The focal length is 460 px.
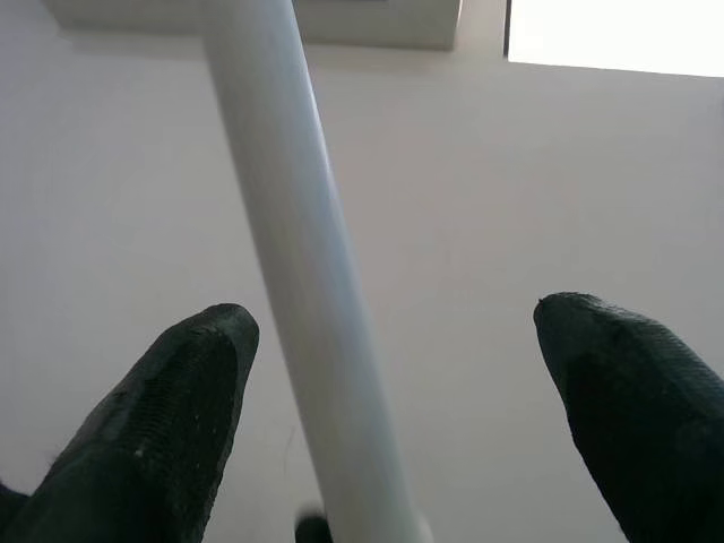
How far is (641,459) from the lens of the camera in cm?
6.6

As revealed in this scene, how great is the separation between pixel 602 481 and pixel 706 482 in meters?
0.022

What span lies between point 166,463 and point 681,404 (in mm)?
67

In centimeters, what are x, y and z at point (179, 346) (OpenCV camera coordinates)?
(-3.0, 1.2, 7.4)

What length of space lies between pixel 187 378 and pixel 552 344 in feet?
0.227

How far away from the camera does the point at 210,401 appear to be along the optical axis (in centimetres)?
7.3

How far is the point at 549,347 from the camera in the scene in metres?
0.095

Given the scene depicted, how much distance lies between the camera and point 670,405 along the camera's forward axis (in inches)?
2.38

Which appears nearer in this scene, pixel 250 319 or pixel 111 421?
pixel 111 421

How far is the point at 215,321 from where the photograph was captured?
0.085 metres

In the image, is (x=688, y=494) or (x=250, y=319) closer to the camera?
(x=688, y=494)

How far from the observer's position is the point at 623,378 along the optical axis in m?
0.069

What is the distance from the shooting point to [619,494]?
2.86 inches

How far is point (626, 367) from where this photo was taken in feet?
0.227

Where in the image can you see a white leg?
(294, 283)

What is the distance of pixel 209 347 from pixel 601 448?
0.220 feet

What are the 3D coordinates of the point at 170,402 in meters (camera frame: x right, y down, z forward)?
(-0.027, 0.018, 0.063)
